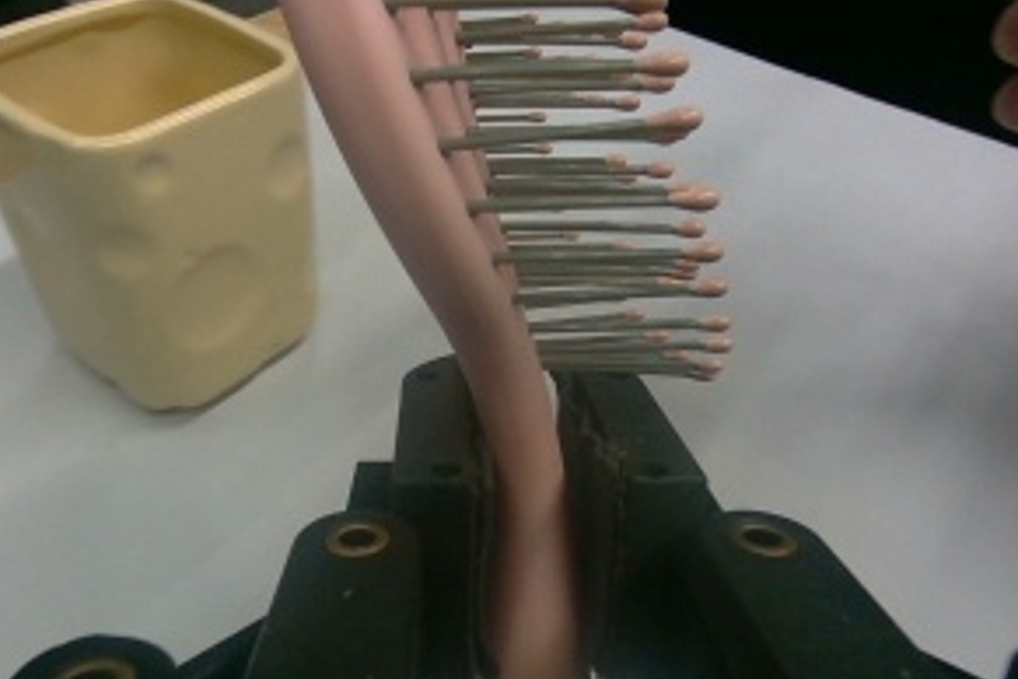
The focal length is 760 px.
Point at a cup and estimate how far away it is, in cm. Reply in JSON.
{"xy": [127, 99], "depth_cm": 26.6}
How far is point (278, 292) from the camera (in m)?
0.267
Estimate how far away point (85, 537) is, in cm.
24.0
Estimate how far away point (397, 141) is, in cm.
6.7
